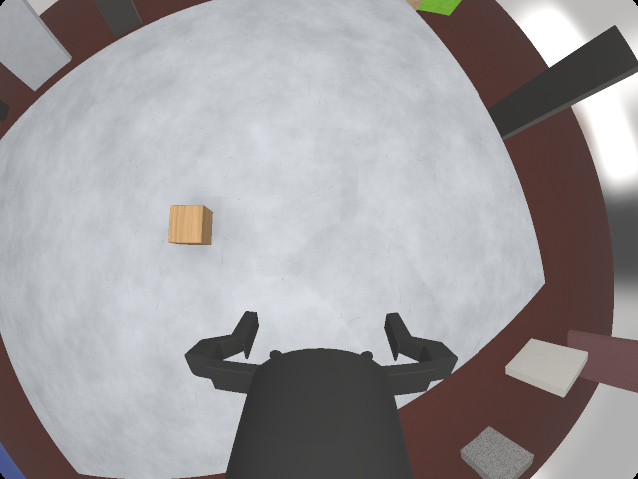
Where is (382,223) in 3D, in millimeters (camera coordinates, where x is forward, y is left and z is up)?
(234, -62, 16)

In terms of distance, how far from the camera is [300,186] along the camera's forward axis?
223 mm

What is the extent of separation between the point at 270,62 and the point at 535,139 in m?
2.412

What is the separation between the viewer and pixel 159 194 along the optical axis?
0.199 metres

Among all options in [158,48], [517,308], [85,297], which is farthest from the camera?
[517,308]

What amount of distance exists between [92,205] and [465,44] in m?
2.555

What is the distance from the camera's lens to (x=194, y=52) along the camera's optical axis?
0.213 metres

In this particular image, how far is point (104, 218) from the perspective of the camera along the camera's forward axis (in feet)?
0.608

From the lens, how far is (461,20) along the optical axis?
1453mm

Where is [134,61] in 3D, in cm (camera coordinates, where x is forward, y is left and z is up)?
(19.7, 24.4, 23.5)

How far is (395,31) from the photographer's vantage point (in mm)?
265

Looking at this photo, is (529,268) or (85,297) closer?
(85,297)

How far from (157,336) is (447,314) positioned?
11.94 inches

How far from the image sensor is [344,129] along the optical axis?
235mm

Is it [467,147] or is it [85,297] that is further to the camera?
[467,147]

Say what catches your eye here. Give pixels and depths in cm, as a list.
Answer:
- block (190,225): 17.3 cm

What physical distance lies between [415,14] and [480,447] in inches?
87.93

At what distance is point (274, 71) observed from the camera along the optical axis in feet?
0.746
